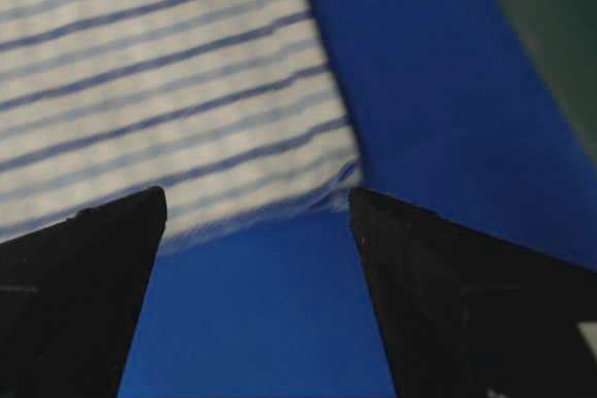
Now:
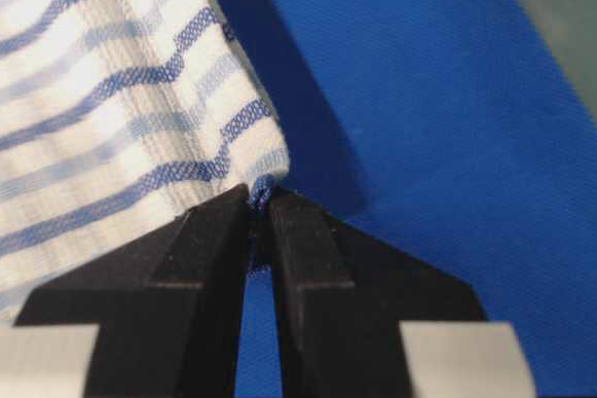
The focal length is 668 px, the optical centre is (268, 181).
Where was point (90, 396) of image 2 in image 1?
on the gripper
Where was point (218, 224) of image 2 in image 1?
on the gripper
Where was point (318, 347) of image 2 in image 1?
on the gripper
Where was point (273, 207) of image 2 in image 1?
on the gripper
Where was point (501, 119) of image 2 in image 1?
[500, 104]
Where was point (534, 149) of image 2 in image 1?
[521, 124]
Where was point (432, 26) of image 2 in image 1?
[454, 43]
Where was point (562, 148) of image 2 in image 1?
[540, 124]
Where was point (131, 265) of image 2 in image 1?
on the gripper
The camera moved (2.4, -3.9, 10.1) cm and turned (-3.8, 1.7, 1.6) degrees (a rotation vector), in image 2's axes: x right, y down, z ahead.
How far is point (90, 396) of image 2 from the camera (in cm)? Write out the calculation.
Match in image 1: it moves with the camera, so can't triangulate
Depth by eye ≈ 7.8 cm
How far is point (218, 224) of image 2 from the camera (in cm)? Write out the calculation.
Match in image 1: it moves with the camera, so can't triangulate
Depth by eye ≈ 11.9 cm
